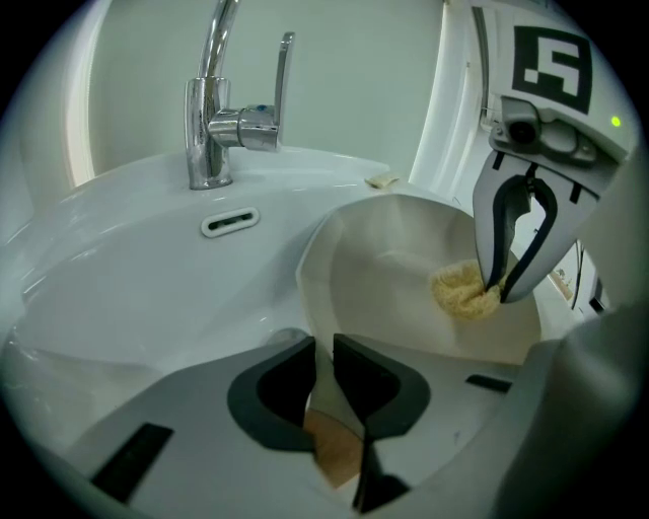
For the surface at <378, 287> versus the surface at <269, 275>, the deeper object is the surface at <378, 287>.
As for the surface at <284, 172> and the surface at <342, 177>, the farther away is the surface at <342, 177>.
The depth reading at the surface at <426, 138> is 841 mm.
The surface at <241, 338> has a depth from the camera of 154 mm.
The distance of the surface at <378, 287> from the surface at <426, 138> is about 1328 mm.
